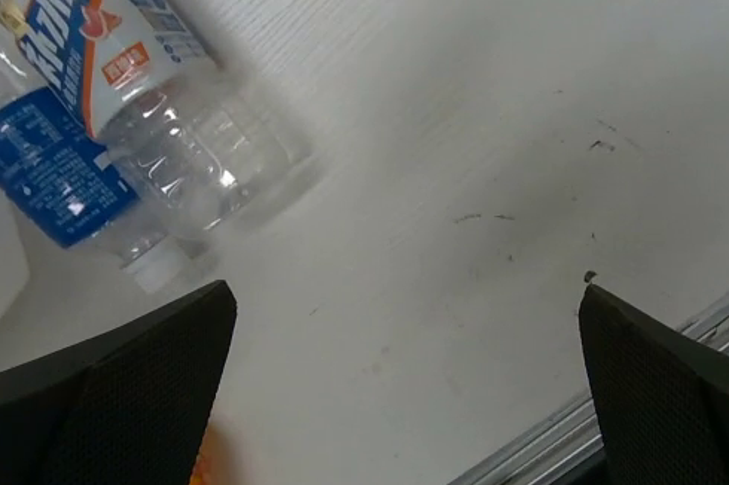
Scanning upward from the bottom edge of the image, which of the white-red bottle at (116, 57) or the blue-labelled bottle at (42, 168) do you hit last?
=> the white-red bottle
With the camera's rightward direction counted as positive, is the sideways correction the gripper needs to line up with the white-red bottle at (116, 57) positive or negative?
=> negative
Is the gripper's horizontal pixel coordinate smaller or larger than the white-red bottle at (116, 57)'s, when x is measured from the right edge of the camera image?
=> smaller
